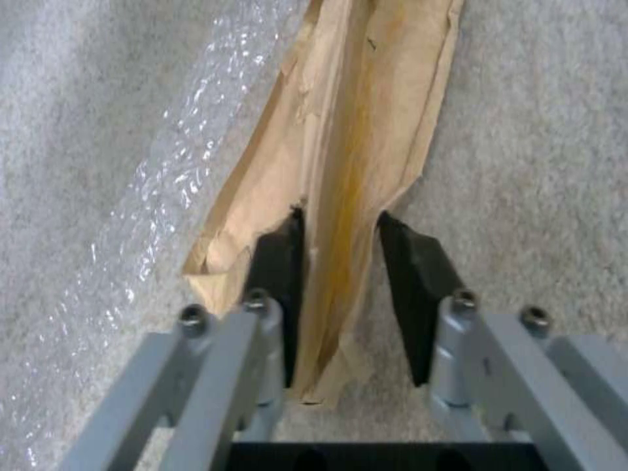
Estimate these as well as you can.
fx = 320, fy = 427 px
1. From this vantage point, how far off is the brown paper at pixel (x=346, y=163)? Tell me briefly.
5.4 inches or so.
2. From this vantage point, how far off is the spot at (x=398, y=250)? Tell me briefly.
4.5 inches or so.
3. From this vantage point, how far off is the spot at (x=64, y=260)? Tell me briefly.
8.1 inches or so.
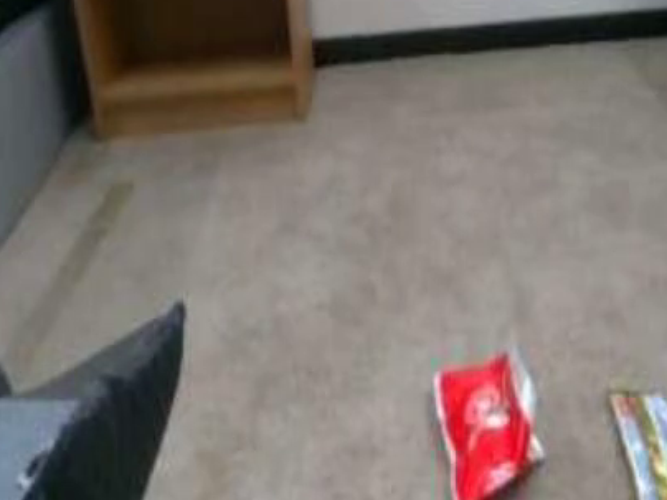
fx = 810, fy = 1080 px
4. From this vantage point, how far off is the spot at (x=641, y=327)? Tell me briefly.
34.9 inches or so.
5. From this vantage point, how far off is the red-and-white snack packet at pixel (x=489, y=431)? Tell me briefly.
27.9 inches or so.
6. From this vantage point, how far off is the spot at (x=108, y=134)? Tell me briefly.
63.6 inches or so.
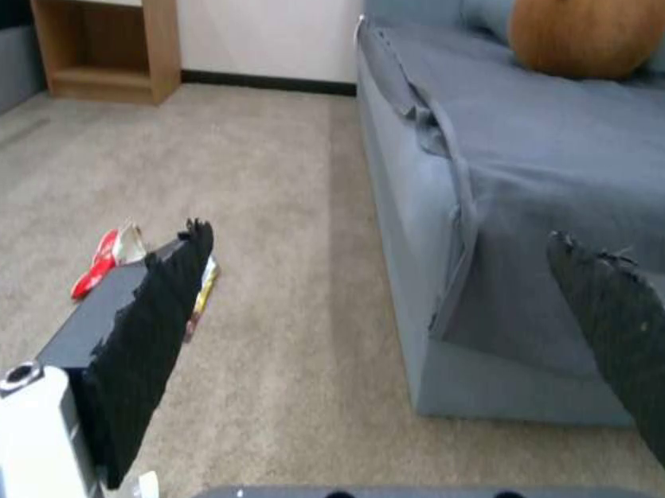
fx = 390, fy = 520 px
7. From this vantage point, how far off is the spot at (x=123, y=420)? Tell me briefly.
2.9 inches or so.
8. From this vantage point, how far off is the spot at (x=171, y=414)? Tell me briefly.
21.6 inches or so.
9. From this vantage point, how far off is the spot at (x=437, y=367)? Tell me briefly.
20.3 inches or so.
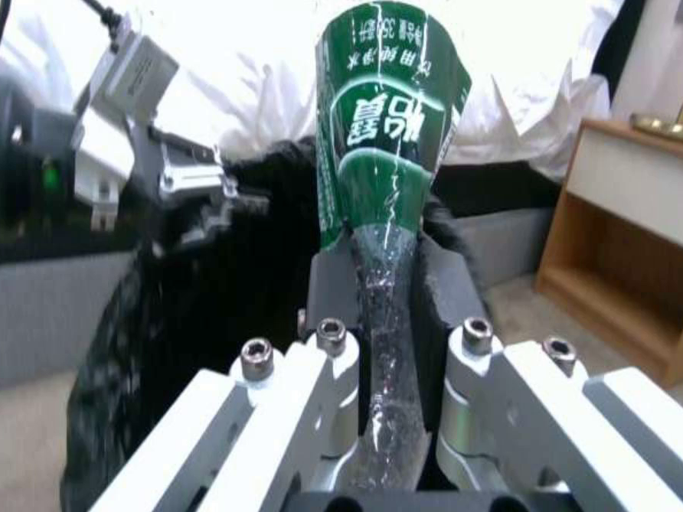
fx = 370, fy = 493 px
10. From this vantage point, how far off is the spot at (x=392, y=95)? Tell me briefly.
4.7 inches or so.
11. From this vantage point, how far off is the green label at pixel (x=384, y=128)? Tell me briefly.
4.7 inches or so.
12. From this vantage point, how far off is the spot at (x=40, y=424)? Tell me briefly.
25.3 inches or so.
